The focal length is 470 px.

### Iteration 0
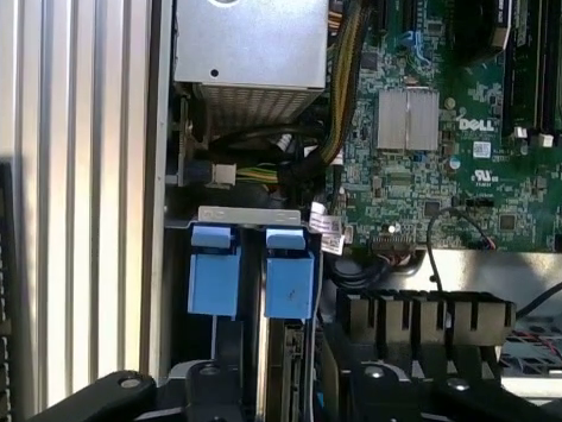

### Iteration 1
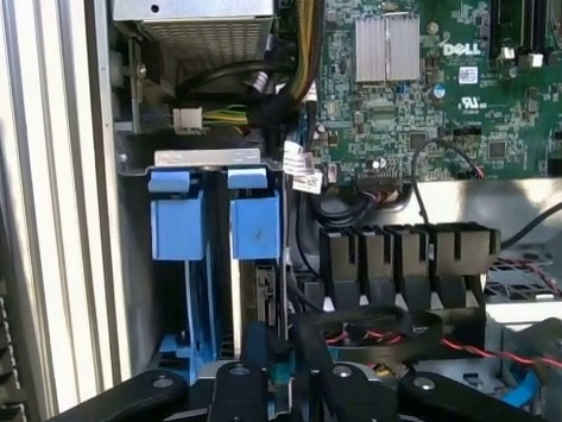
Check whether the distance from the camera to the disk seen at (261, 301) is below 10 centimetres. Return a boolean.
false
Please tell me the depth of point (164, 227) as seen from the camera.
19.7 centimetres
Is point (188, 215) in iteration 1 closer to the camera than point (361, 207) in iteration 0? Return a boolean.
true
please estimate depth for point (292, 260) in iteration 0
20.6 centimetres
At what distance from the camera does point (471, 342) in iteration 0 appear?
28.4 centimetres
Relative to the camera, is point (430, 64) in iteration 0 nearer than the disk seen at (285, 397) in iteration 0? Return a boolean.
false
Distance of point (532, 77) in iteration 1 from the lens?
34.1 centimetres
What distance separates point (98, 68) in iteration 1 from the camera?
17.2 centimetres
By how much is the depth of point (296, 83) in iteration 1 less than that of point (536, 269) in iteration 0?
12.3 centimetres
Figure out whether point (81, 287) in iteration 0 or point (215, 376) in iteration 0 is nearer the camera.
point (215, 376) in iteration 0
